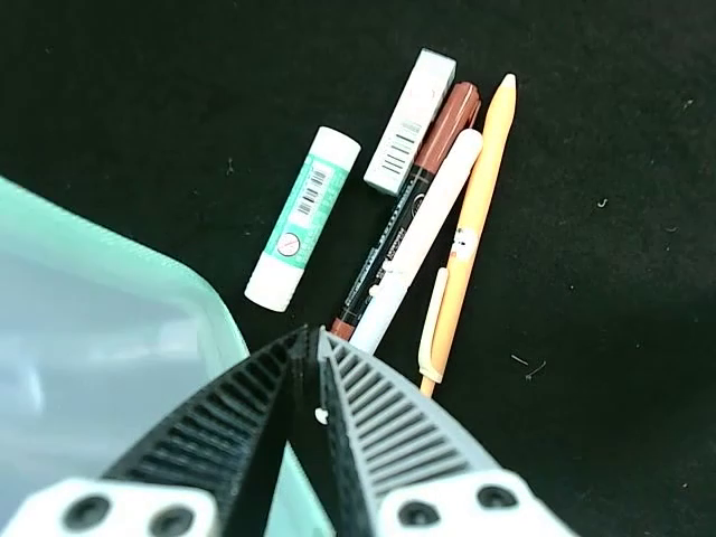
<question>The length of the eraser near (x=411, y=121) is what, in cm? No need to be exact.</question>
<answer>I make the eraser near (x=411, y=121) about 6cm.</answer>
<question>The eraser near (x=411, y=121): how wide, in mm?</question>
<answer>roughly 17mm</answer>
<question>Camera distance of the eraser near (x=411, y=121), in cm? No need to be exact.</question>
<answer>Its depth is about 23cm.</answer>
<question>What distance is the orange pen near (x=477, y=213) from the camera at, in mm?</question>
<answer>Estimated at 221mm.</answer>
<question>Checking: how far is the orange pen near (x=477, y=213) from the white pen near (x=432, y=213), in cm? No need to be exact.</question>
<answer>Roughly 2cm in a straight line.</answer>
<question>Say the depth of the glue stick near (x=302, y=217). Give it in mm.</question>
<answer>About 224mm.</answer>
